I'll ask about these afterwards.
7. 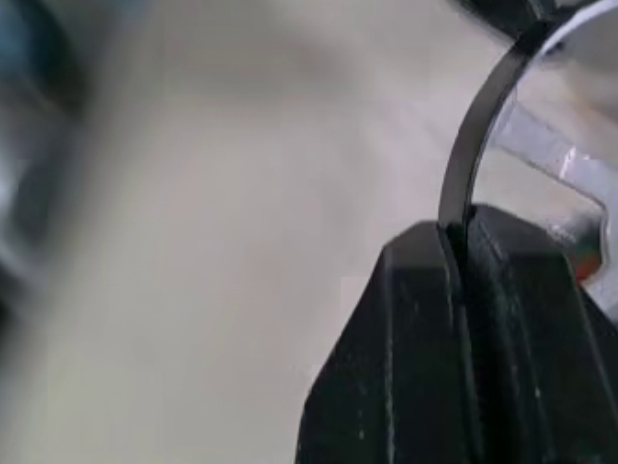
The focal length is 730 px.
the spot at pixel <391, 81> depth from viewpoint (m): 0.221
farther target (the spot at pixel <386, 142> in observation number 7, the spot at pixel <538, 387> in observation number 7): spot at pixel <386, 142> in observation number 7
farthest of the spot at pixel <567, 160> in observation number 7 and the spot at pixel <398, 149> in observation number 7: spot at pixel <398, 149> in observation number 7
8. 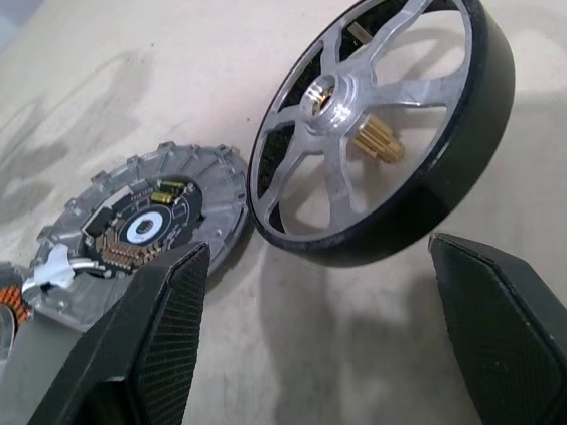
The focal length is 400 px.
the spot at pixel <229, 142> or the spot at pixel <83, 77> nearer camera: spot at pixel <229, 142>
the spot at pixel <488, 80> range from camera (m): 0.074
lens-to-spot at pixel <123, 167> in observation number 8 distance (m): 0.174
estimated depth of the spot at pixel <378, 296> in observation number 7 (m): 0.074
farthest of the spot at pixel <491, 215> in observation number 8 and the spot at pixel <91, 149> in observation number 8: spot at pixel <91, 149> in observation number 8
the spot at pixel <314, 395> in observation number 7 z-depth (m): 0.065
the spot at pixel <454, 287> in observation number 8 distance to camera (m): 0.086
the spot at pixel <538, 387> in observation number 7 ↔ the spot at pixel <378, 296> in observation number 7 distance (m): 0.020
